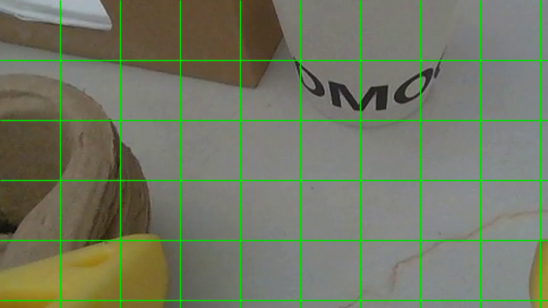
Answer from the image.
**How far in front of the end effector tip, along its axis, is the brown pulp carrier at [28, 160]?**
Something like 47 millimetres.

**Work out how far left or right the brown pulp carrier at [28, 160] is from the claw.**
From here, 92 millimetres left.

